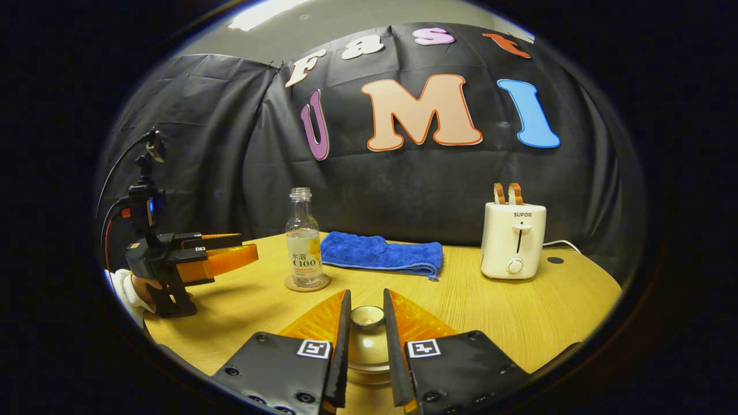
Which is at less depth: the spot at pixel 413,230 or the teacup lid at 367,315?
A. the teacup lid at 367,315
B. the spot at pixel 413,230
A

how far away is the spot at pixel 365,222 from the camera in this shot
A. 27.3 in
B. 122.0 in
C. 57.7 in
A

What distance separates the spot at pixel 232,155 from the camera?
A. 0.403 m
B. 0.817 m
B

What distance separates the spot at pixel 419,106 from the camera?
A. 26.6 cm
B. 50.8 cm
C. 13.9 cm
B

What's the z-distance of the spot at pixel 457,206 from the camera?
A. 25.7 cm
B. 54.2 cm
B

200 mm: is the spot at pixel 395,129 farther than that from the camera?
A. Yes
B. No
A

